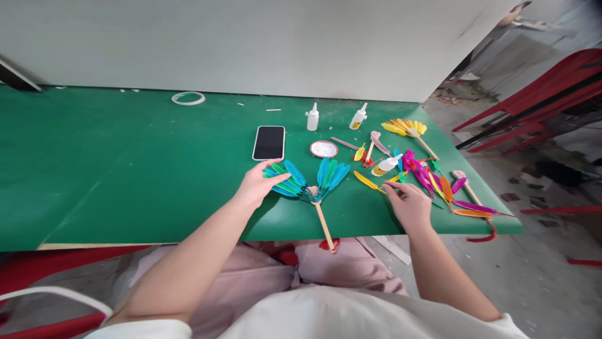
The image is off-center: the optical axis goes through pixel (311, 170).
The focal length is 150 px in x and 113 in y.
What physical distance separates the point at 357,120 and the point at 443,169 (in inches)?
11.52

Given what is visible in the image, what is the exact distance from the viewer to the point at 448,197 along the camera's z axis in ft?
1.121

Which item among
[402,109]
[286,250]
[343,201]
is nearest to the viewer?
[343,201]

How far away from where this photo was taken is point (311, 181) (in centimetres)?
34.1

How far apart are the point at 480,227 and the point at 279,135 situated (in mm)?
551

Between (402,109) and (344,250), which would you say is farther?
(402,109)

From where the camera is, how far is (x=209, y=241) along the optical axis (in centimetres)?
20.6

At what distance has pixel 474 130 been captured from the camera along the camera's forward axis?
1.629 meters

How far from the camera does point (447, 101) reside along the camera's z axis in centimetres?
192.2

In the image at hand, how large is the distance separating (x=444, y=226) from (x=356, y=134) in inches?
14.41

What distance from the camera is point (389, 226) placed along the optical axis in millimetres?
299

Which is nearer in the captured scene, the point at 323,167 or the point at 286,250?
the point at 323,167

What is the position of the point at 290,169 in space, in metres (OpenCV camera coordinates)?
(-0.045, -0.003, 0.309)

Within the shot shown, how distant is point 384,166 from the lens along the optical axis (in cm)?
31.4

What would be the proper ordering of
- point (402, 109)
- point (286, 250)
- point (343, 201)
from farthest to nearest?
point (402, 109) → point (286, 250) → point (343, 201)

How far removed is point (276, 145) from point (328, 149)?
0.137 metres

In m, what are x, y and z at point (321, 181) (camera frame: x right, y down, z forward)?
(0.019, 0.033, 0.314)

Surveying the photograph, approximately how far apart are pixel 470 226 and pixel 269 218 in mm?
431

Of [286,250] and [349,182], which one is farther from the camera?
[286,250]

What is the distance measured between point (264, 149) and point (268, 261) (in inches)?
14.48

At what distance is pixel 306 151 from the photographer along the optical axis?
1.282ft

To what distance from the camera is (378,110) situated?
1.744 ft

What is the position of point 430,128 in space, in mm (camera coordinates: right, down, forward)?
(396, -185, 493)
